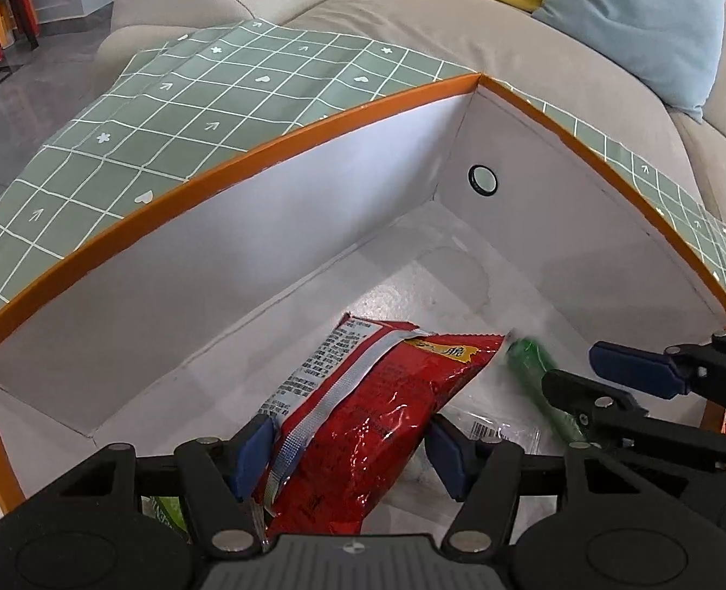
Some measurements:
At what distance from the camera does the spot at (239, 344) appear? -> 0.221 metres
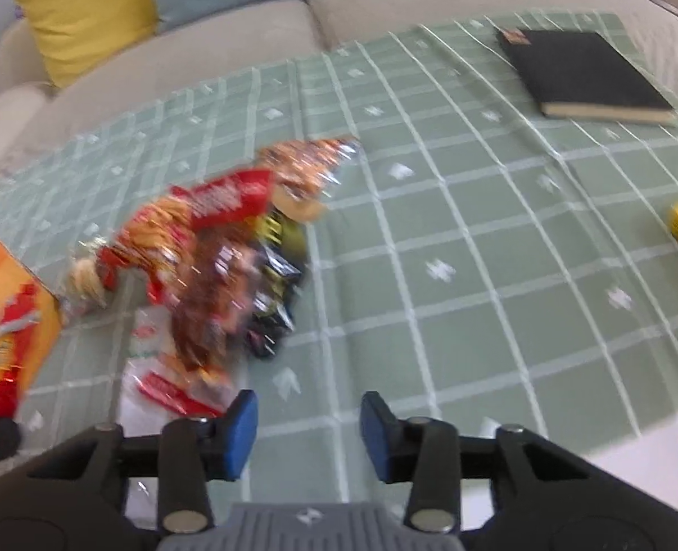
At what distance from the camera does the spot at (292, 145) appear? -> 0.315 metres
